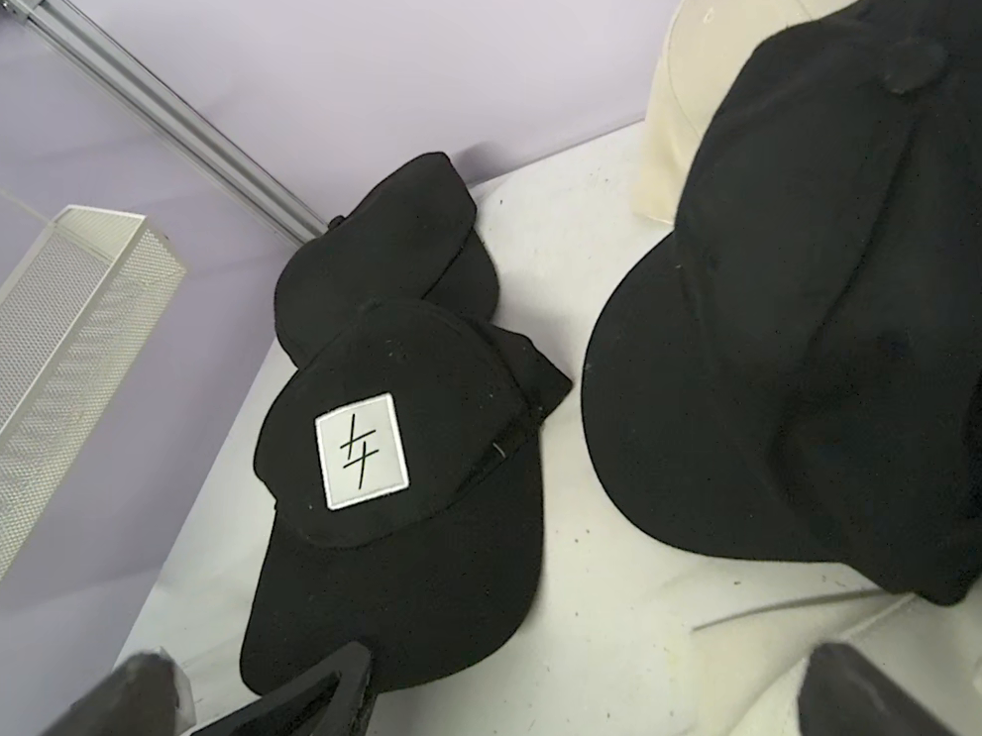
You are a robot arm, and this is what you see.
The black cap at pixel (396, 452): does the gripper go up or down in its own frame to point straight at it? Down
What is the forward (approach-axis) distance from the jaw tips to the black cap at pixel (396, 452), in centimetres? 23.7 centimetres
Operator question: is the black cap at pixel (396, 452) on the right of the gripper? No
